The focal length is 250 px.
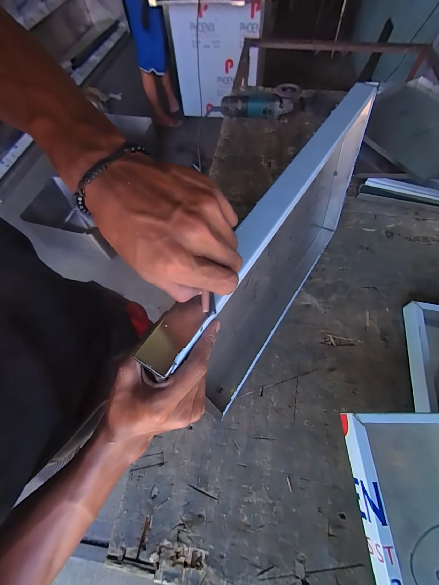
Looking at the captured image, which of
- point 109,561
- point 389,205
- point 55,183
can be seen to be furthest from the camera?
point 55,183

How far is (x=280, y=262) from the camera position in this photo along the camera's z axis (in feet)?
1.630

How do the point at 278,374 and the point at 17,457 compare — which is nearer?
the point at 17,457

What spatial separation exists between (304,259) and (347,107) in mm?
332

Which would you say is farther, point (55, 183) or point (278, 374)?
point (55, 183)

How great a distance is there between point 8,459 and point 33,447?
0.104 feet

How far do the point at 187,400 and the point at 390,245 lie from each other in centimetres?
71.6

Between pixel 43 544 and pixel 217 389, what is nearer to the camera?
pixel 43 544

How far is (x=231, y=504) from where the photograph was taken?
42.2cm

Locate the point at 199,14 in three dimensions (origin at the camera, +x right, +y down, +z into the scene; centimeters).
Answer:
(-13.8, -191.7, 169.5)

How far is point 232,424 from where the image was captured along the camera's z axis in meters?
0.479

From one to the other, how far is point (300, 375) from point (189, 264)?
448 millimetres

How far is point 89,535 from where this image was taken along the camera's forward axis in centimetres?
100.6

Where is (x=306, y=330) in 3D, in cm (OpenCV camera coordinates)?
(20.0, 8.9, 56.5)

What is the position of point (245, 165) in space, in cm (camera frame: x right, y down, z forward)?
(9.0, -43.5, 84.0)

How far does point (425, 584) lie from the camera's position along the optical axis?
1.046 ft

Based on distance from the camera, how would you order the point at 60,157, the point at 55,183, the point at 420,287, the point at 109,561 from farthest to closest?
the point at 55,183 > the point at 420,287 > the point at 109,561 > the point at 60,157

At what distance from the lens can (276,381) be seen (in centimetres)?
51.4

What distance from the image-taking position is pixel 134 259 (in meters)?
0.178

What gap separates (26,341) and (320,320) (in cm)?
53.9

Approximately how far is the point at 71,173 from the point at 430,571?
0.613 meters

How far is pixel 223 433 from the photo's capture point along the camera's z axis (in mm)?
474

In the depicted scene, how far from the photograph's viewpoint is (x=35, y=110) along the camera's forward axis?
0.614 feet
